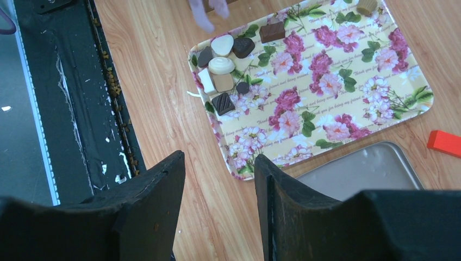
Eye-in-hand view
Q: If I pad the canvas so the plain metal tray @ (375, 168) ends up centred, which side needs the extra padding, right or left?
A: right
Q: If the camera pans right, will the red block @ (444, 142) drift toward the middle of the frame?
A: yes
